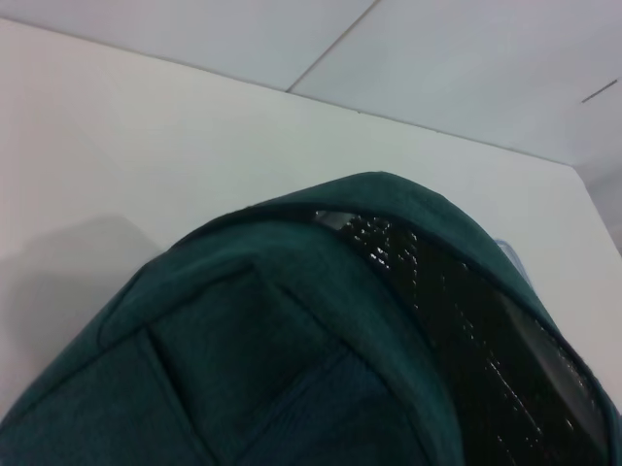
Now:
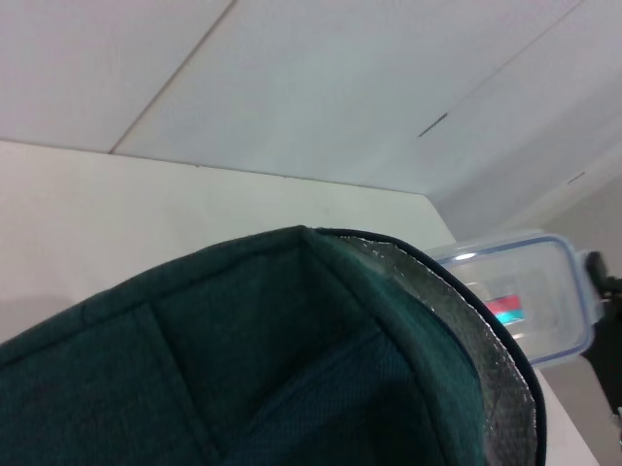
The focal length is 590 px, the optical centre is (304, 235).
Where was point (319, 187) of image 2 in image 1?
[468, 146]
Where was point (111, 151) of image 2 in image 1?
[288, 90]
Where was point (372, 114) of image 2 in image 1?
[540, 73]
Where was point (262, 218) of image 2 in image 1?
[413, 170]
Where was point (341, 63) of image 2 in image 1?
[521, 16]
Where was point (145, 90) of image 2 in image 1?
[330, 32]
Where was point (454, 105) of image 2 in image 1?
out of view
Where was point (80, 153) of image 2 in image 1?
[261, 90]
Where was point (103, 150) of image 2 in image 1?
[282, 89]
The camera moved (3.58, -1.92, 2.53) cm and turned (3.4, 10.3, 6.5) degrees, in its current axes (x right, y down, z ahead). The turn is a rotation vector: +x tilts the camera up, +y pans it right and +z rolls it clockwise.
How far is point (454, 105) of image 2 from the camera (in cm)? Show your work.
Same point in image 1: out of view, so can't triangulate
Depth ≈ 67.6 cm
